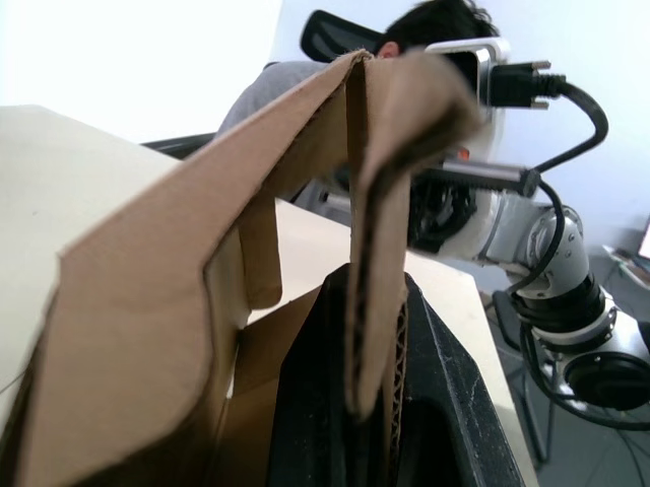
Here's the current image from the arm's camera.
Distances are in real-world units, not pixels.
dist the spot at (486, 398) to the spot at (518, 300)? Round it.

0.28 meters

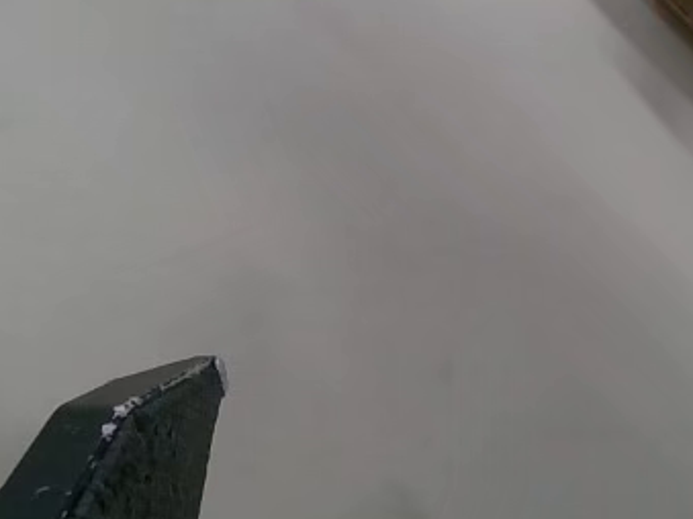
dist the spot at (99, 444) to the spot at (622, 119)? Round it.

0.16 meters

